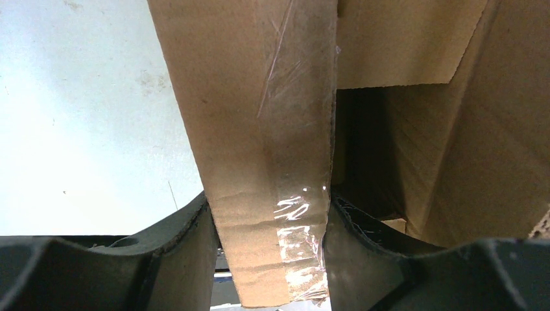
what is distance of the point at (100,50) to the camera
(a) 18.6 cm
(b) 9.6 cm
a
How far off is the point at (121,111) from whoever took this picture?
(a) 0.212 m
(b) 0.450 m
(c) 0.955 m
a
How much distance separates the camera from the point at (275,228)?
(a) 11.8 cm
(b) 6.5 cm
a
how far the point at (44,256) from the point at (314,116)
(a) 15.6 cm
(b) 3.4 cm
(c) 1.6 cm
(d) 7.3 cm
d
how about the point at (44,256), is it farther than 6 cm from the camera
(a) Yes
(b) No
b
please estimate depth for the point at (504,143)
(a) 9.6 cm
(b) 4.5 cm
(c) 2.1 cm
a
